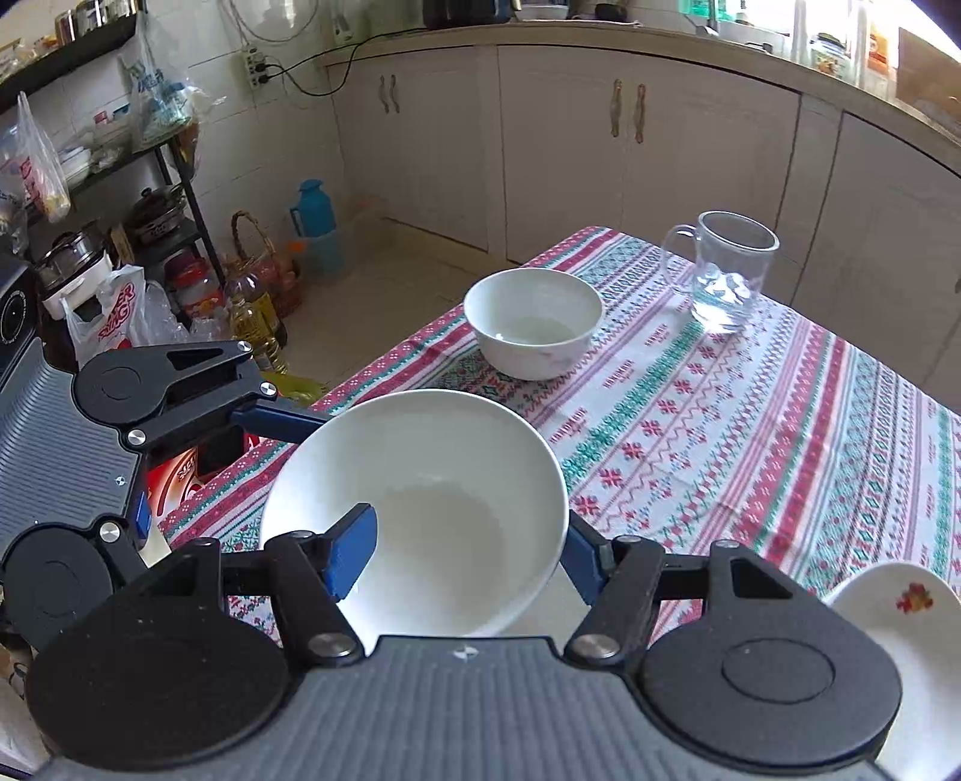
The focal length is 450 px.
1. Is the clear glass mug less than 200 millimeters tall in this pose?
Yes.
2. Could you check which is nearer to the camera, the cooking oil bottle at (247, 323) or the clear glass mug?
The clear glass mug.
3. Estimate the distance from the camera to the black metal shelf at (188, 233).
1094 millimeters.
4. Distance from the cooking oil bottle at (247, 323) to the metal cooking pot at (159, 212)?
525 millimeters.
